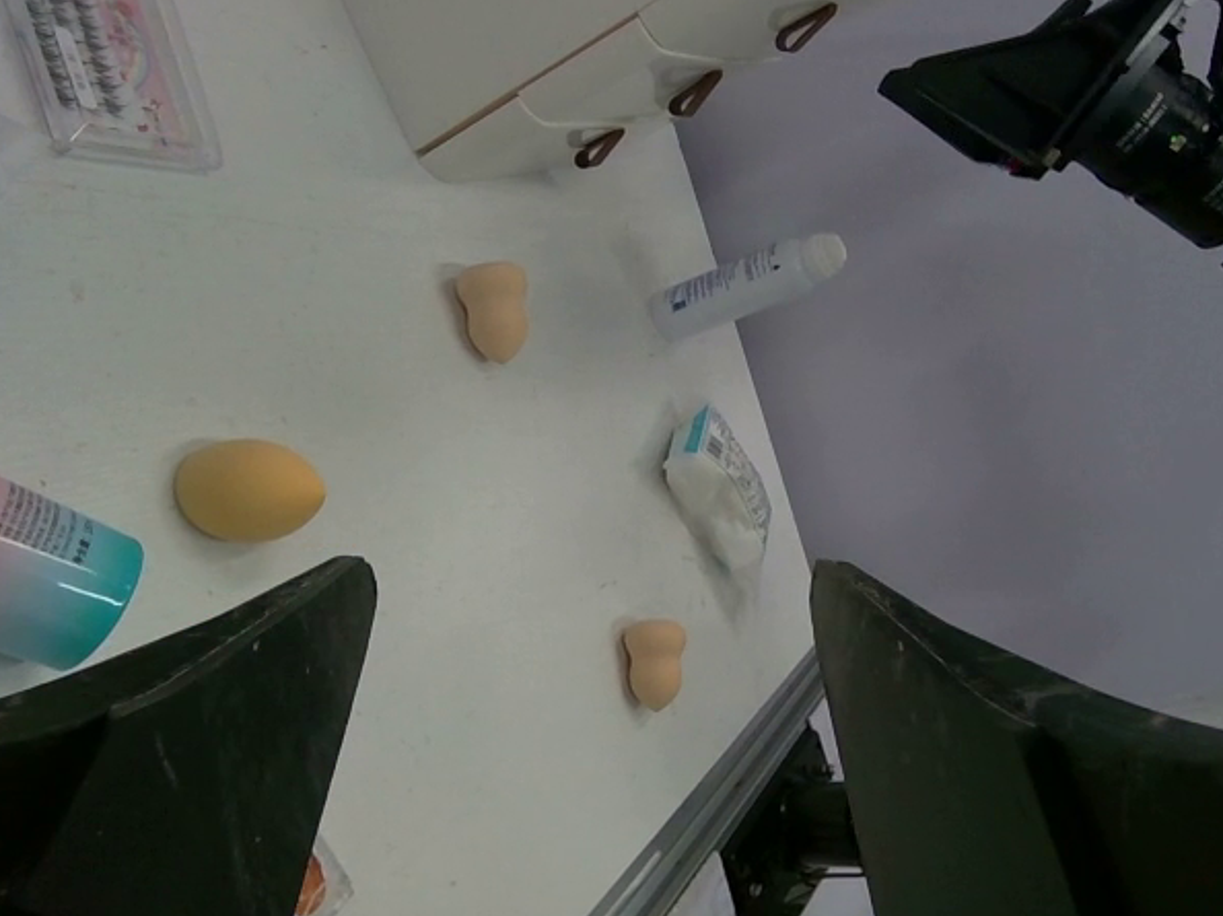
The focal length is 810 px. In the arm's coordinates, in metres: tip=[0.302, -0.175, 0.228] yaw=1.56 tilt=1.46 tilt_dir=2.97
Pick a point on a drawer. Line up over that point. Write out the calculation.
Drawer: at (624, 77)
Spot straight below the gripper: (67, 715)
Offset right in the picture ≈ 0.112 m
Offset up in the picture ≈ 0.338 m
Picture right, in the arm's axes = (cos(yaw), sin(yaw)) = (cos(1.56), sin(1.56)) = (0.011, 1.000)
Picture up, in the arm's axes = (-sin(yaw), cos(yaw)) = (-1.000, 0.011)
Move = offset right · picture right + offset up · picture up = 0.112 · (0.011, 1.000) + 0.338 · (-1.000, 0.011) = (-0.337, 0.116) m
New position = tip + move = (0.302, -0.175) + (-0.337, 0.116) = (-0.035, -0.059) m
Distance to move = √((-0.337)² + 0.116²) = 0.356 m
Lined up to begin with (within 0.02 m)? 0.356 ≥ 0.02, so no
